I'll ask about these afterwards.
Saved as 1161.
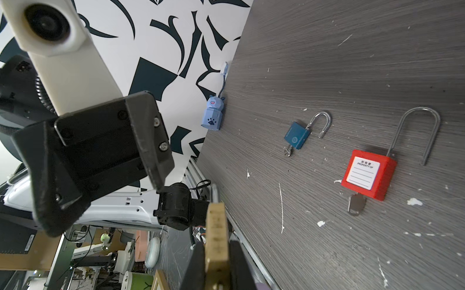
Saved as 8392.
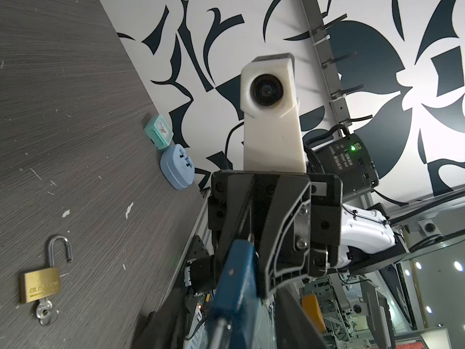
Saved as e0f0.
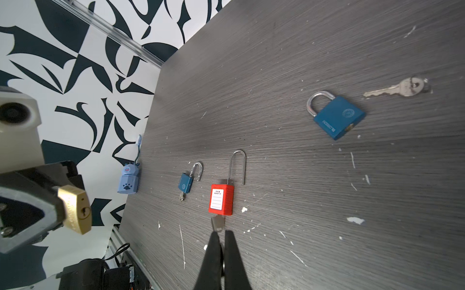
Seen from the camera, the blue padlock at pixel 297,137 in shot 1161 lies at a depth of 34 cm.
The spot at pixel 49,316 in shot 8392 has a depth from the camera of 25 cm.
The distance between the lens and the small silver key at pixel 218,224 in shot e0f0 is 27 cm.
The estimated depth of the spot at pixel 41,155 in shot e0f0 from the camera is 18 cm.
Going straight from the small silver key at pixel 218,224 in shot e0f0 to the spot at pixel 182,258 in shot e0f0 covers 13 cm.
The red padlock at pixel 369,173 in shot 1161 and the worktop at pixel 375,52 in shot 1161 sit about 16 cm from each other.
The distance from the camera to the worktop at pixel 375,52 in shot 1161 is 28 cm.
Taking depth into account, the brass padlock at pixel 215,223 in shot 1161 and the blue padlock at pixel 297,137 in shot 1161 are 29 cm apart.
